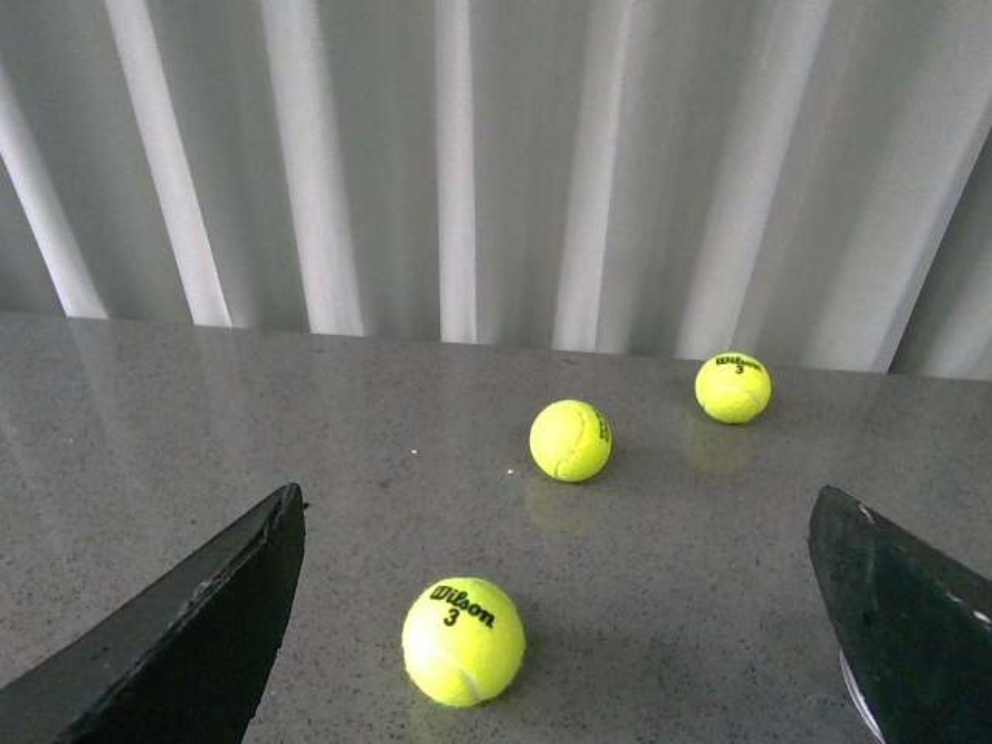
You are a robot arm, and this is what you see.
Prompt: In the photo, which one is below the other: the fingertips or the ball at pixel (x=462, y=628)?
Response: the ball at pixel (x=462, y=628)

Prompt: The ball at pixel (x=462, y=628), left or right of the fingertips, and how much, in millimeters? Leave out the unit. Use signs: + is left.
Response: 26

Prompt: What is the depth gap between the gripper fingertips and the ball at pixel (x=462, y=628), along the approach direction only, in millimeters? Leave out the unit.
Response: 140

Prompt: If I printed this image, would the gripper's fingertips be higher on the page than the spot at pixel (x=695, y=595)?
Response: yes

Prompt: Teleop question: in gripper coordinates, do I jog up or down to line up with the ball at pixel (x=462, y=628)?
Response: down

